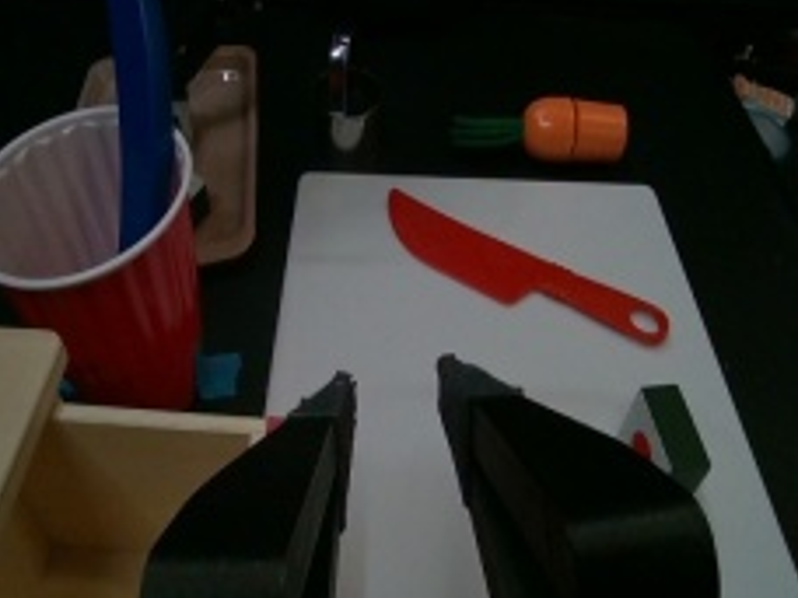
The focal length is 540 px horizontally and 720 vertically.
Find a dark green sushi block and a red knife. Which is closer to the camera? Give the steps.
Dark green sushi block: at (673, 428), depth: about 24.3 cm
Red knife: at (516, 260), depth: about 34.0 cm
Compare the depths: 24.3 < 34.0
Closer to the camera: dark green sushi block
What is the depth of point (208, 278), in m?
0.34
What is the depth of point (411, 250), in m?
0.35
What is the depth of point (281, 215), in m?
0.37
